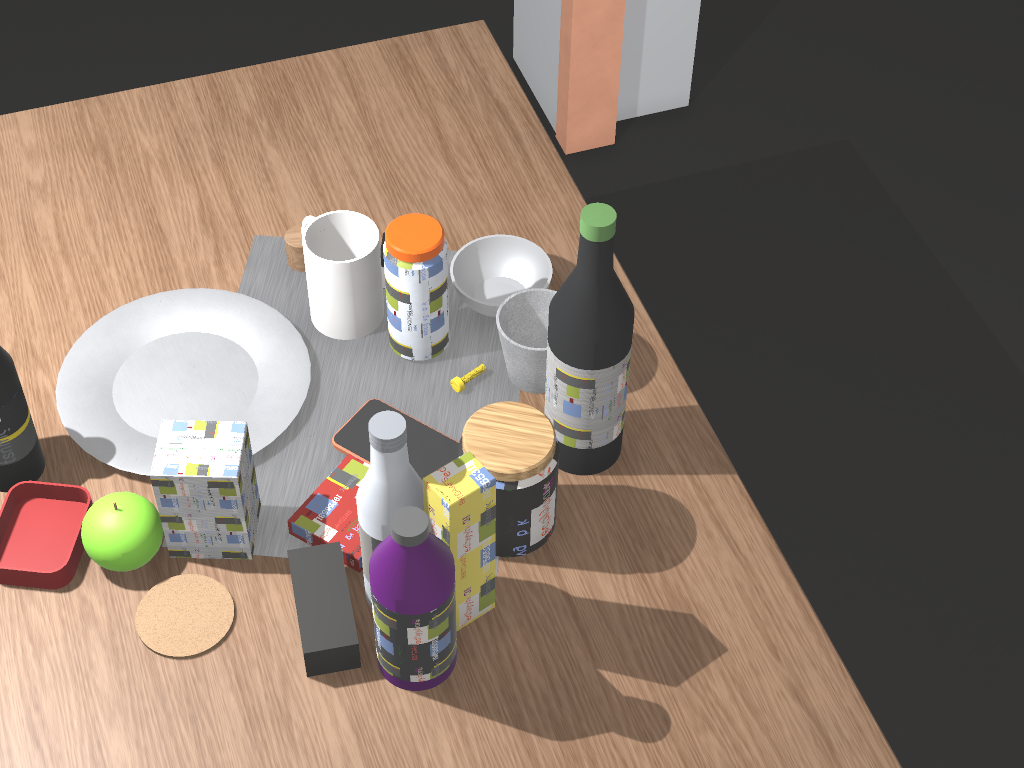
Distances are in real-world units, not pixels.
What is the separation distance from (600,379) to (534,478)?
0.112 meters

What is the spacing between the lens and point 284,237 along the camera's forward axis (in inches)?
67.37

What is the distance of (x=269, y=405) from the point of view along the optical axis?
5.219 feet

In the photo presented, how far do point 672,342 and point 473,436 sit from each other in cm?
150.2

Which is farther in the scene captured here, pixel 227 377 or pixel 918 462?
pixel 918 462

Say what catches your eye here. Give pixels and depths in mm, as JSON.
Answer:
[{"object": "coaster", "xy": [185, 616], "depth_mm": 1435}, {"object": "tray", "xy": [42, 534], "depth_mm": 1494}]

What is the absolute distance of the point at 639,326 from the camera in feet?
5.520

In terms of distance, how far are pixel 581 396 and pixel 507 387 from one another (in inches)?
6.75

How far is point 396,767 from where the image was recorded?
1.345m

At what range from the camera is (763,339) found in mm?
2888

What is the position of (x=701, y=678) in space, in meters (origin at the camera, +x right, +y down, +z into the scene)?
(0.164, 0.255, 1.405)

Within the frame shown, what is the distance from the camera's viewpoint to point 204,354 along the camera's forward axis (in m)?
1.643

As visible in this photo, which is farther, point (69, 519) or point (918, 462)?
point (918, 462)

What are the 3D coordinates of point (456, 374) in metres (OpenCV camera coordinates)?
(-0.056, -0.010, 1.635)

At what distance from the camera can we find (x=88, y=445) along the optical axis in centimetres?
155.0

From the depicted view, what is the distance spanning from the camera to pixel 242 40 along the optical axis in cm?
344.6

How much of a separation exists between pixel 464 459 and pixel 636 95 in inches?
80.53

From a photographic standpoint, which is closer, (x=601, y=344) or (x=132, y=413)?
(x=601, y=344)
